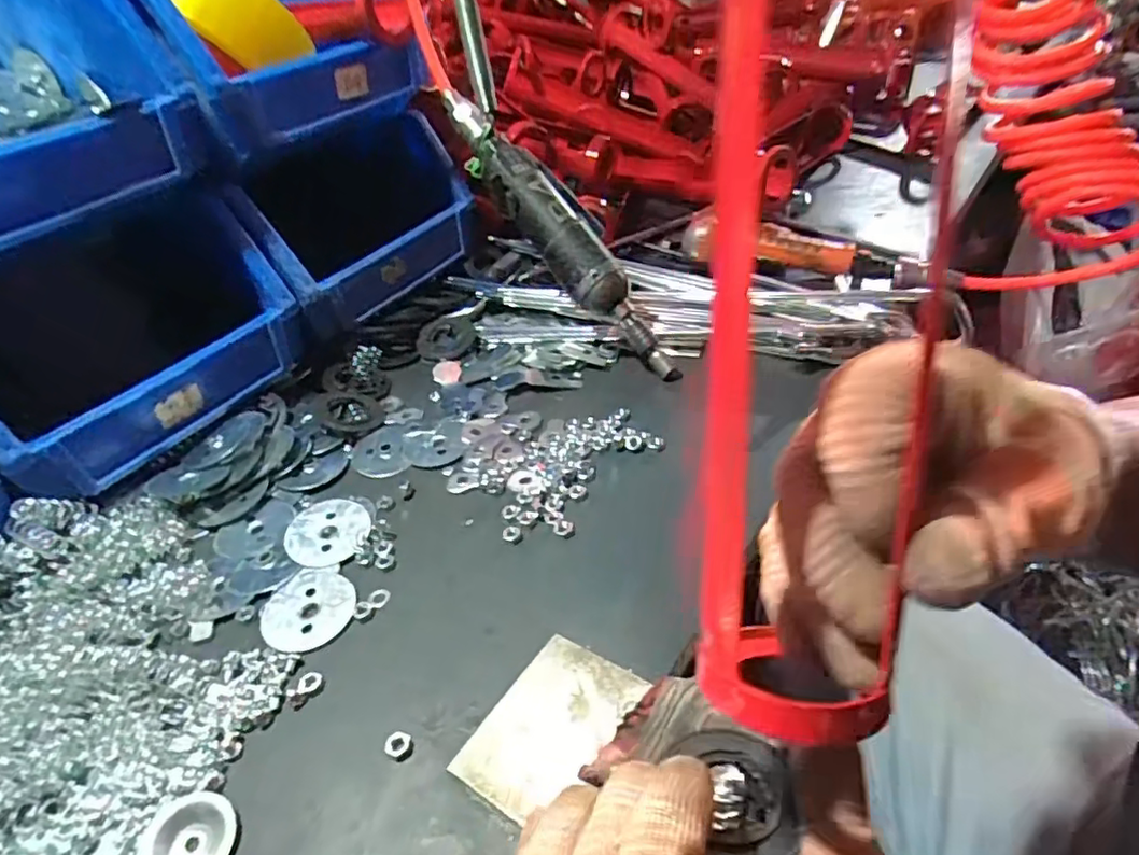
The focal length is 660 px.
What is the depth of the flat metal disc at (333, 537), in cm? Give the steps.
Edge pixels: (284, 534), (369, 534)
Real size parallel to the image plane ≈ 4.9 cm
Size in pixels = 369 - 284 = 85 px
Depth = focal length · real size / size in pixels = 660 · 4.9 / 85 = 38.0 cm
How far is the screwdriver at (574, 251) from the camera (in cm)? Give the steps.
Edge pixels: (445, 89), (676, 378)
Real size parallel to the image plane ≈ 26.4 cm
Size in pixels = √((676 - 445)² + (378 - 89)²) = 370 px
Depth = focal length · real size / size in pixels = 660 · 26.4 / 370 = 47.1 cm
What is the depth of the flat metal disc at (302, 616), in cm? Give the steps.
Edge pixels: (260, 611), (355, 611)
Real size parallel to the image plane ≈ 4.9 cm
Size in pixels = 355 - 260 = 95 px
Depth = focal length · real size / size in pixels = 660 · 4.9 / 95 = 34.0 cm
